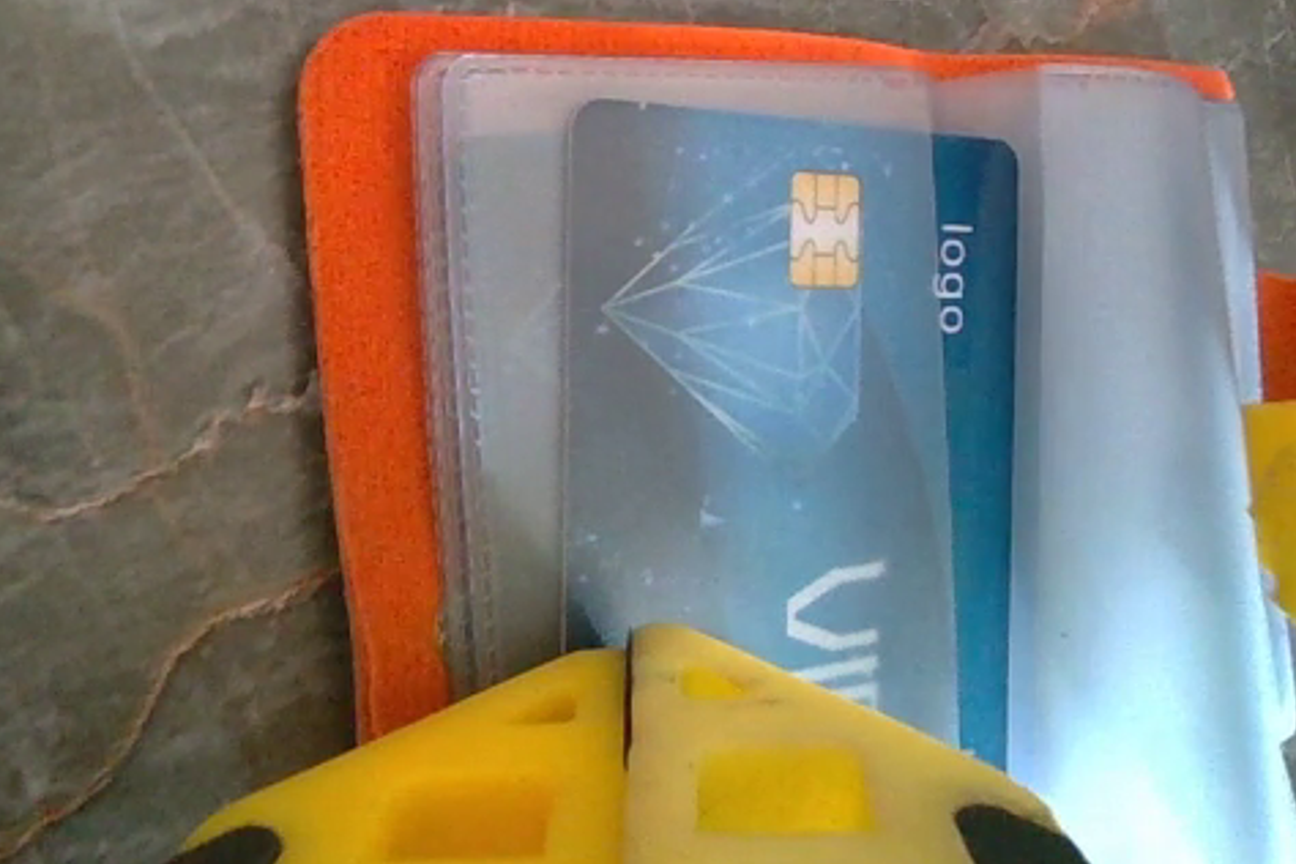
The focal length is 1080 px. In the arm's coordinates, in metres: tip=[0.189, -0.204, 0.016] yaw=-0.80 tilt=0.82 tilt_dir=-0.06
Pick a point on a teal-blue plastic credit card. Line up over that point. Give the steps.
Teal-blue plastic credit card: pixel (769, 427)
Spot straight below the gripper: (584, 667)
Error right in the image ≈ 0.013 m
Error up in the image ≈ 0.022 m
Image right, in the arm's axes = (cos(yaw), sin(yaw)) = (cos(-0.80), sin(-0.80)) = (0.697, -0.717)
Image up, in the arm's axes = (-sin(yaw), cos(yaw)) = (0.717, 0.697)
Move = error right × image right + error up × image up = 0.013 × (0.697, -0.717) + 0.022 × (0.717, 0.697) = (0.025, 0.006) m
Goal = tip + move = (0.189, -0.204) + (0.025, 0.006) = (0.214, -0.198) m
Distance to move = √(0.025² + 0.006²) = 0.026 m
Already lined up (within 0.02 m)? 0.026 ≥ 0.02, so no
